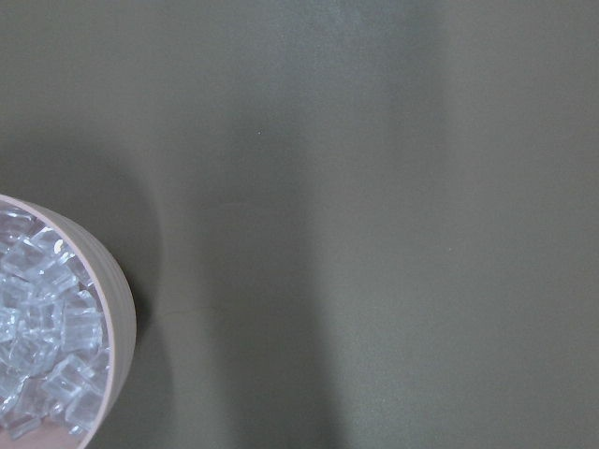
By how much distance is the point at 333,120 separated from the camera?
1.121 ft

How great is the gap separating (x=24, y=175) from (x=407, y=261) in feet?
1.087

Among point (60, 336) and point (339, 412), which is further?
point (339, 412)

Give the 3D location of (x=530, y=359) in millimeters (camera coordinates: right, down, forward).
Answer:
(177, 106, 334)

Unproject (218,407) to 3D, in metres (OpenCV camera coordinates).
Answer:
(-0.069, 0.155, 0.363)

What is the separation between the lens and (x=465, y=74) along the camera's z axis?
32.9 cm

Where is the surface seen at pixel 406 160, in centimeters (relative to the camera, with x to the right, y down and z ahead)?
(8.2, -4.9, 33.7)

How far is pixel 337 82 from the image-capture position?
0.340m

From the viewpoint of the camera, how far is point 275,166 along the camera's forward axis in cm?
34.8

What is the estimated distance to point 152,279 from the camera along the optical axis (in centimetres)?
36.4

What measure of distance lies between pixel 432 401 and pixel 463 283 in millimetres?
97

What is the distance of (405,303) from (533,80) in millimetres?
194

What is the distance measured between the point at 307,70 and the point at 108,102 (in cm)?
16.8

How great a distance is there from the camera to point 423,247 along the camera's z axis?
33.9 cm

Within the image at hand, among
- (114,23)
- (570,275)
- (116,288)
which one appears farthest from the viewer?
(114,23)

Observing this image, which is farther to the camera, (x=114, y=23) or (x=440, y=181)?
(x=114, y=23)

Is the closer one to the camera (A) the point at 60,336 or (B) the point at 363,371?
(A) the point at 60,336

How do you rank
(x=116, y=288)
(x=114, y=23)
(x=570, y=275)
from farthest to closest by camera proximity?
1. (x=114, y=23)
2. (x=570, y=275)
3. (x=116, y=288)

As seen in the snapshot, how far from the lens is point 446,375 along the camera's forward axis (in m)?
0.341

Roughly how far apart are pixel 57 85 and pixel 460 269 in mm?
365

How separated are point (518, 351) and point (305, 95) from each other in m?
0.259

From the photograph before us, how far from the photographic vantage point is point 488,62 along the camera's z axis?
12.88 inches

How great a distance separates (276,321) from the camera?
35.4cm
